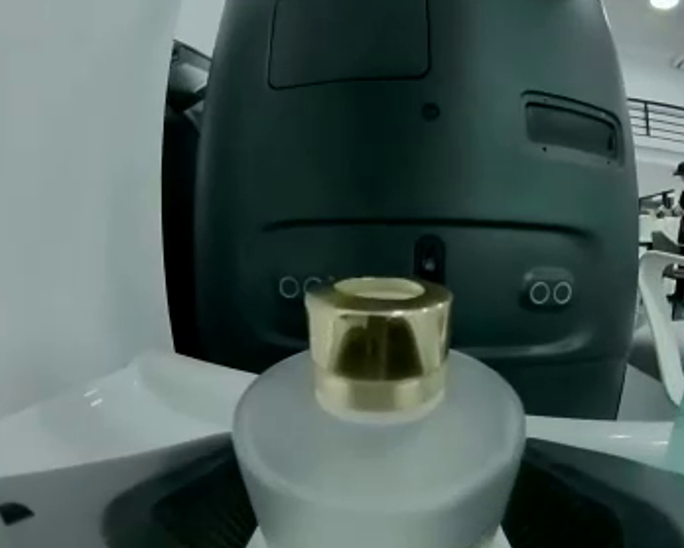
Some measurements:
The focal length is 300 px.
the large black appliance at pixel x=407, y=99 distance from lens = 24 cm.
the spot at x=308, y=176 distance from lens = 27 cm.
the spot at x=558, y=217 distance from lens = 23 cm.
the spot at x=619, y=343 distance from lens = 23 cm.
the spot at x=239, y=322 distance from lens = 30 cm.
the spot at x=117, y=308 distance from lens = 22 cm.
